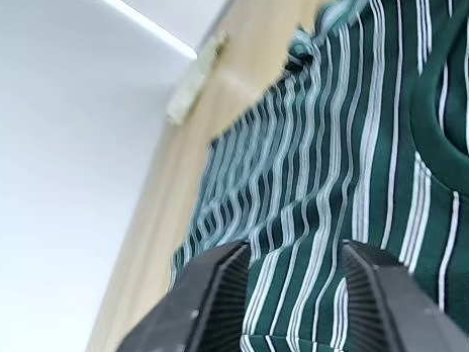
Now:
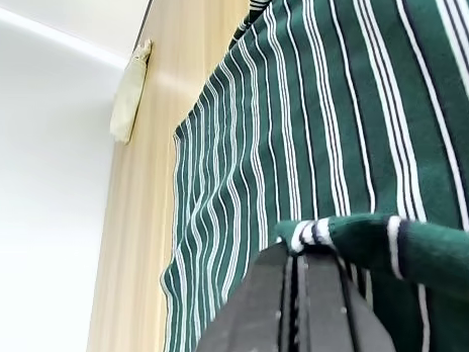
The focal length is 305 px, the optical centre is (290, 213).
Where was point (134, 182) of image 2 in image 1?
[184, 163]
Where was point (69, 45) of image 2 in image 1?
[145, 24]
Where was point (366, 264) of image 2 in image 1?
on the gripper
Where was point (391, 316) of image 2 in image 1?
moved
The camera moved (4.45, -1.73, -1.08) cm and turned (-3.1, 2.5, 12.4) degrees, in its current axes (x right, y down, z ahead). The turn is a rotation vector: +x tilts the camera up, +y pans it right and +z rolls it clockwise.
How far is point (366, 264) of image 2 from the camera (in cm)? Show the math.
In image 1: it moves with the camera, so can't triangulate
Depth by eye ≈ 7.7 cm
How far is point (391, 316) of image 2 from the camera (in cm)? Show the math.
In image 1: it moved, so can't triangulate
Depth by eye ≈ 8.2 cm
